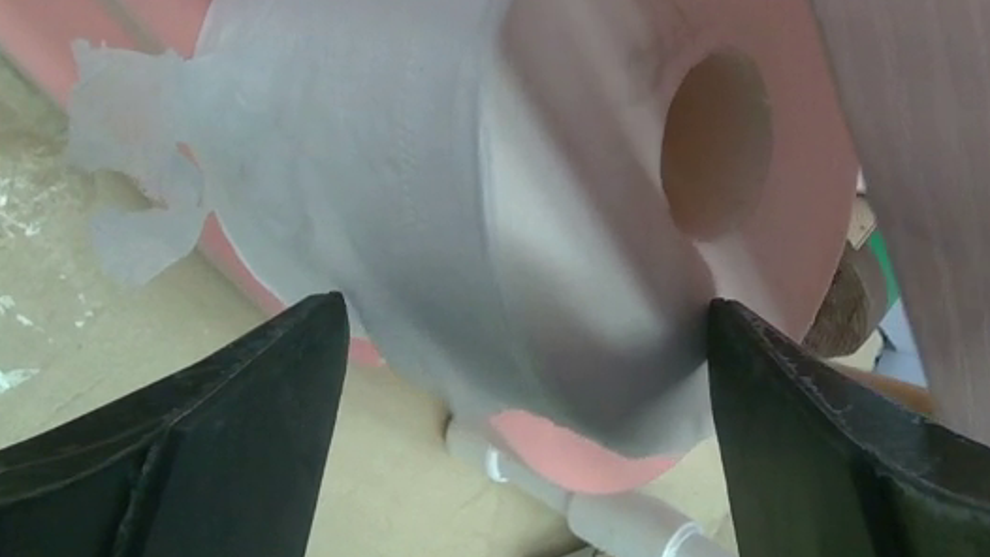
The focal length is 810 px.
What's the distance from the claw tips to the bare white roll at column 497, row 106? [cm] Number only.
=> 5.2
